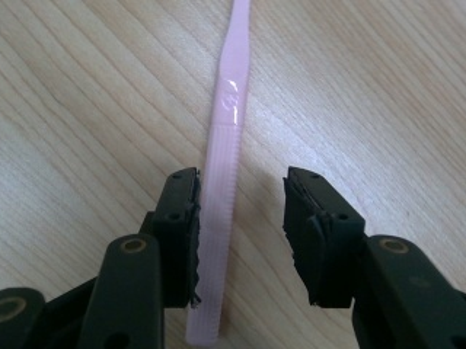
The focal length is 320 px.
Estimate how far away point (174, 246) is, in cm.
7.2
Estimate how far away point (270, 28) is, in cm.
12.5
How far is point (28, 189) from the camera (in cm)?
12.8
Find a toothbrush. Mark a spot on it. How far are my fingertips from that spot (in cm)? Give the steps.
Where the fingertips would meet: pixel (240, 192), depth ≈ 11.2 cm
Toothbrush: pixel (219, 178), depth ≈ 12.6 cm
Ahead = object depth - fingertip depth = 12.6 - 11.2 = 1.4 cm
Right of the fingertips ≈ -0.7 cm
Down from the fingertips ≈ -0.5 cm
Straight-line distance = sqrt(ahead^2 + right^2 + down^2) = sqrt(1.4^2 + (-0.7)^2 + (-0.5)^2) = 1.6 cm
